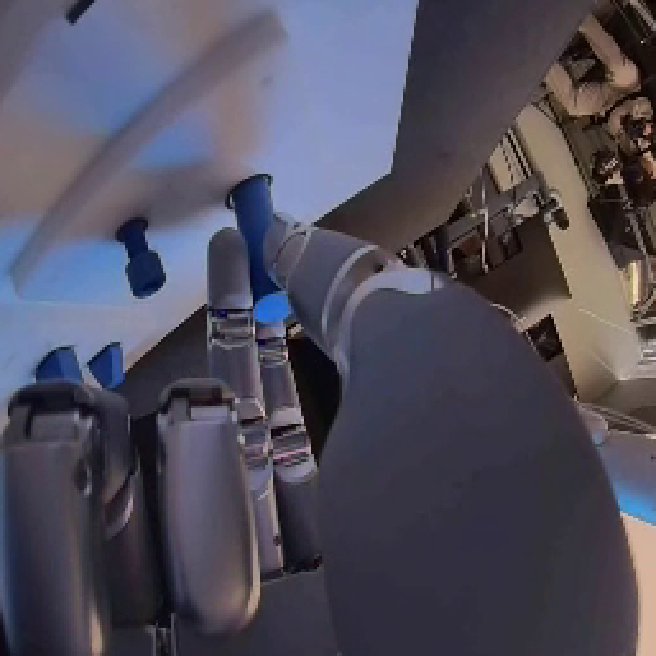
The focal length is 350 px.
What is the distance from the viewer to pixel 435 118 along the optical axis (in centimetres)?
20.7

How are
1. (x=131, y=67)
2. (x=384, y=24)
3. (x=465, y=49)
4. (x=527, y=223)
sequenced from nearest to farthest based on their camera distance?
1. (x=131, y=67)
2. (x=384, y=24)
3. (x=465, y=49)
4. (x=527, y=223)

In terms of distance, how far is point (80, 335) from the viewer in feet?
0.480

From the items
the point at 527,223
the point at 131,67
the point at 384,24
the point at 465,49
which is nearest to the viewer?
the point at 131,67

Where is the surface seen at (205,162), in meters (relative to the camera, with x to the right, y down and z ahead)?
(-0.042, -0.046, 0.111)

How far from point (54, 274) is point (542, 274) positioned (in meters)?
1.556

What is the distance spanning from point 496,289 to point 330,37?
4.635 feet

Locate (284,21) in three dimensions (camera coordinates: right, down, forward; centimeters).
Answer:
(-1.3, -7.0, 8.5)

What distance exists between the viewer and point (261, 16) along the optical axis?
0.079 meters

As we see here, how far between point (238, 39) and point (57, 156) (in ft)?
0.178

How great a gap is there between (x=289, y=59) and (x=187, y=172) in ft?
0.147

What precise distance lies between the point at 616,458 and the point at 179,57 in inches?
20.88

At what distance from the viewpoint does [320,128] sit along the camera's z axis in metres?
0.143

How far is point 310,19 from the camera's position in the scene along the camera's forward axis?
0.089 meters

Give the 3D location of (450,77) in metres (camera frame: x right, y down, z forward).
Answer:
(0.066, -0.113, 0.167)

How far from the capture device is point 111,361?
0.176 meters

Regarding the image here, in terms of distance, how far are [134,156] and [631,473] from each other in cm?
53.3

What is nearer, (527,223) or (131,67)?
(131,67)

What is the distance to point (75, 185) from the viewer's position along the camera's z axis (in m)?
0.083

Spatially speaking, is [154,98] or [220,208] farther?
[220,208]

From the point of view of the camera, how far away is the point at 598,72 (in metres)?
1.602

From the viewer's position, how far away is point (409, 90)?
0.159 m

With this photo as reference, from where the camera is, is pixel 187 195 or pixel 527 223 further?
pixel 527 223
